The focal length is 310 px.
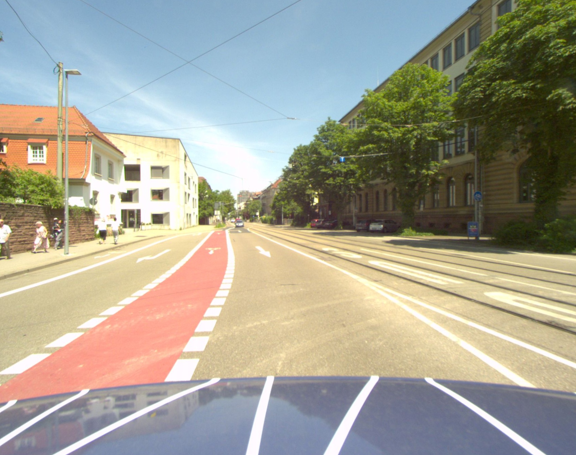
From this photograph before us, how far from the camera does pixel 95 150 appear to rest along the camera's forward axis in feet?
79.5

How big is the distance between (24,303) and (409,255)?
13.6m

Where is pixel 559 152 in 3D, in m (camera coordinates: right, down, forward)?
(12.09, -3.36, 14.46)

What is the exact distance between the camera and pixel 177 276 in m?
9.37

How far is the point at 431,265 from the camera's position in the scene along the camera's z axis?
1095 centimetres

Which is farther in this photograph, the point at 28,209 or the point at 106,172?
the point at 106,172

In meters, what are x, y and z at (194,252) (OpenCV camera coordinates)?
(-4.85, 1.31, 15.73)

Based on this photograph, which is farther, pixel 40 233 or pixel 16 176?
pixel 16 176

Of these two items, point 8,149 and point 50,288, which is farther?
point 8,149

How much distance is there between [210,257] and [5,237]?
8.02 metres

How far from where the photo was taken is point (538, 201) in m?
15.9

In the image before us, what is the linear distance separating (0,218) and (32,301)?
8931 millimetres

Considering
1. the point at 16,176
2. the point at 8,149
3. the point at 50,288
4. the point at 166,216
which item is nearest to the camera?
the point at 50,288

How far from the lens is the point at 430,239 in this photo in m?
23.3

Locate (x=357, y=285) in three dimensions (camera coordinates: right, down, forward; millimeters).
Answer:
(1748, 1466, 7957)

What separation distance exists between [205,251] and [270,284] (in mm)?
8972

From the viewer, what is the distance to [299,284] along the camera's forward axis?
822 cm

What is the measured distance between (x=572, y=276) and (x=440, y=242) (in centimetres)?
1325

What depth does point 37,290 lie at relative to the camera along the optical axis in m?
7.90

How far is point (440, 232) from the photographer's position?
2717 cm

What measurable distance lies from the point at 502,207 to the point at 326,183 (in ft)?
82.4

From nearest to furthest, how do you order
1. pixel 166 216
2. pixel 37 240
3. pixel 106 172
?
1. pixel 37 240
2. pixel 106 172
3. pixel 166 216

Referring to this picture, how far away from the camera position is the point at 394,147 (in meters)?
27.3
